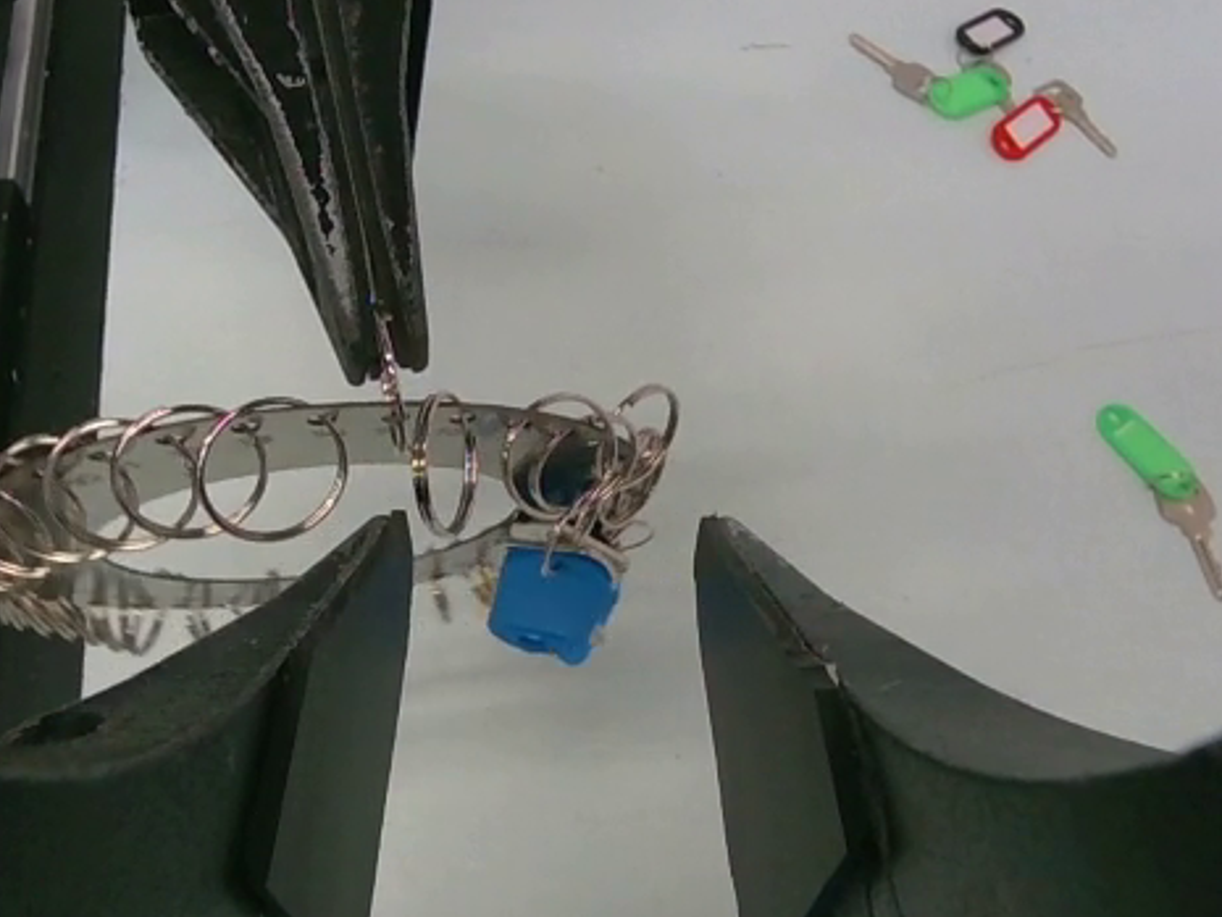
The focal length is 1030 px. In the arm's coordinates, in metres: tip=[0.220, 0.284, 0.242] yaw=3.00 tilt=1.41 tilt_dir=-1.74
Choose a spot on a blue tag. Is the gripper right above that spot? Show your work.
Blue tag: pixel (553, 610)
Going straight down, the gripper lands at: (526, 624)
Gap right in the image ≈ 0.005 m
Gap up in the image ≈ 0.003 m
Image right, in the arm's axes = (cos(yaw), sin(yaw)) = (cos(3.00), sin(3.00)) = (-0.990, 0.141)
Image up, in the arm's axes = (-sin(yaw), cos(yaw)) = (-0.141, -0.990)
Move = gap right × image right + gap up × image up = 0.005 × (-0.990, 0.141) + 0.003 × (-0.141, -0.990) = (-0.005, -0.002) m
Target = tip + move = (0.220, 0.284) + (-0.005, -0.002) = (0.215, 0.282) m
Length of the move = √((-0.005)² + (-0.002)²) = 0.005 m
Lined up (within 0.02 m)? 0.005 < 0.02, so yes
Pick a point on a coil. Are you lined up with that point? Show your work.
Coil: pixel (19, 534)
Going straight down, the gripper lands at: (526, 624)
Gap right in the image ≈ -0.081 m
Gap up in the image ≈ 0.005 m
Image right, in the arm's axes = (cos(yaw), sin(yaw)) = (cos(3.00), sin(3.00)) = (-0.990, 0.141)
Image up, in the arm's axes = (-sin(yaw), cos(yaw)) = (-0.141, -0.990)
Move = gap right × image right + gap up × image up = -0.081 × (-0.990, 0.141) + 0.005 × (-0.141, -0.990) = (0.079, -0.016) m
Target = tip + move = (0.220, 0.284) + (0.079, -0.016) = (0.299, 0.268) m
Length of the move = √(0.079² + (-0.016)²) = 0.081 m
Lined up (within 0.02 m)? 0.081 ≥ 0.02, so no
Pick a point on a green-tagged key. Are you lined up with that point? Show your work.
Green-tagged key: pixel (1147, 453)
Going straight down, the gripper lands at: (526, 624)
Gap right in the image ≈ 0.278 m
Gap up in the image ≈ 0.142 m
Image right, in the arm's axes = (cos(yaw), sin(yaw)) = (cos(3.00), sin(3.00)) = (-0.990, 0.141)
Image up, in the arm's axes = (-sin(yaw), cos(yaw)) = (-0.141, -0.990)
Move = gap right × image right + gap up × image up = 0.278 × (-0.990, 0.141) + 0.142 × (-0.141, -0.990) = (-0.295, -0.101) m
Target = tip + move = (0.220, 0.284) + (-0.295, -0.101) = (-0.075, 0.183) m
Length of the move = √((-0.295)² + (-0.101)²) = 0.312 m
Lined up (within 0.02 m)? 0.312 ≥ 0.02, so no
